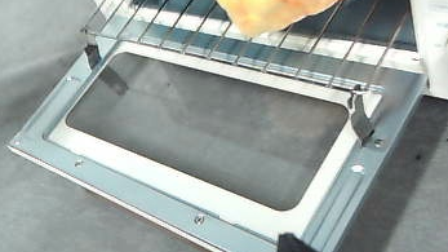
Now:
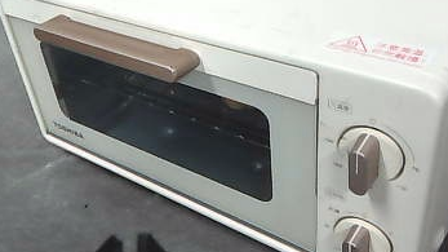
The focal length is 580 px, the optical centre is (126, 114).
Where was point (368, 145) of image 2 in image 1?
out of view
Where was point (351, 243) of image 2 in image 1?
out of view
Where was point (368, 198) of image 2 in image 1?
out of view
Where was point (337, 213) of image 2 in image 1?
out of view
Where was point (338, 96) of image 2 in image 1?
out of view
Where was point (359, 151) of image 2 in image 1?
out of view
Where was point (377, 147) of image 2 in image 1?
out of view
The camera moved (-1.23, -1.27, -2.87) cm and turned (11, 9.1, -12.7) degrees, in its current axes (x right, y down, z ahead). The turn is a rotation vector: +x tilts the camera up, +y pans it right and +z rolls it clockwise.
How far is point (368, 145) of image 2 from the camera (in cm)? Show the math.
Match in image 1: out of view, so can't triangulate
Depth ≈ 31.7 cm
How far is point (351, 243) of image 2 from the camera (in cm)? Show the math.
Match in image 1: out of view, so can't triangulate
Depth ≈ 35.9 cm
